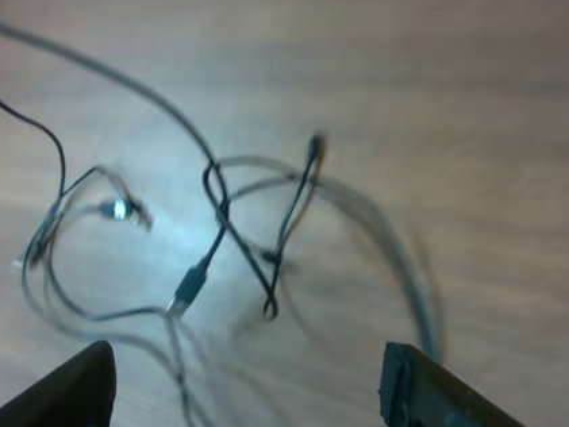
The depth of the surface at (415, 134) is 13 in.
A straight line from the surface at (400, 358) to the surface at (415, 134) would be 10 in long.
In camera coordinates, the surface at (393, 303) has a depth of 12 in.
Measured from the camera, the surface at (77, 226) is 17 in away.
